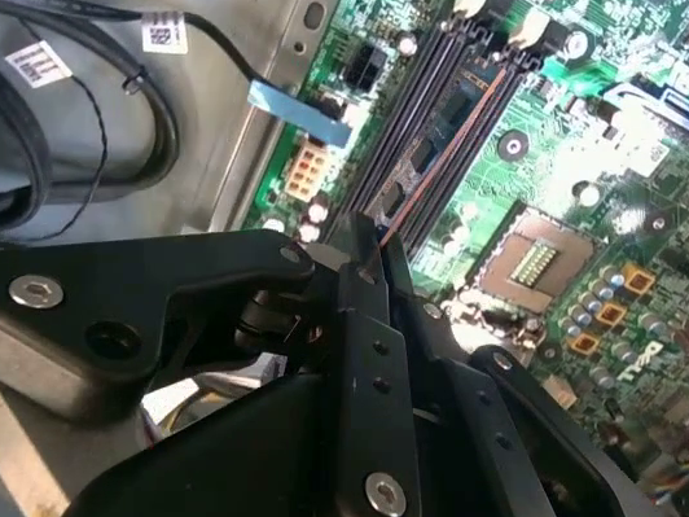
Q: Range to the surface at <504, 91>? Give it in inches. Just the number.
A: 6.9
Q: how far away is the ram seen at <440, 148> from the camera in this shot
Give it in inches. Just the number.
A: 7.3
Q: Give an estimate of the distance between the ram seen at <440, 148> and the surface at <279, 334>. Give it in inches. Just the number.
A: 4.2
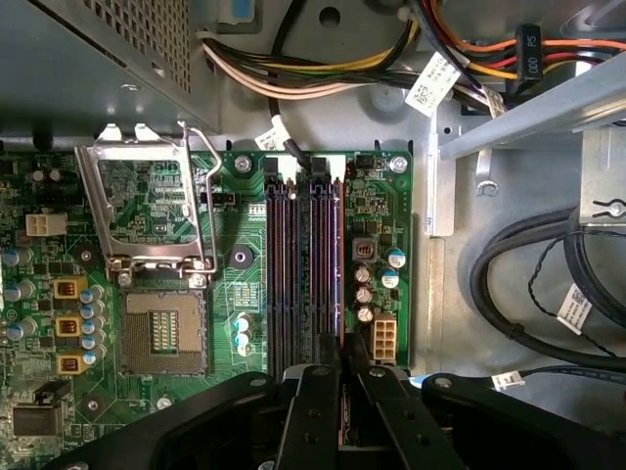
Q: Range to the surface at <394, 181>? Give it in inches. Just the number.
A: 7.1
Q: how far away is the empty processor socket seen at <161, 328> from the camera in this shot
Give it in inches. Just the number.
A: 7.3
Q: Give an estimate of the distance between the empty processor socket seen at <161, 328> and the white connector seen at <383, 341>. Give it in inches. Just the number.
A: 4.2
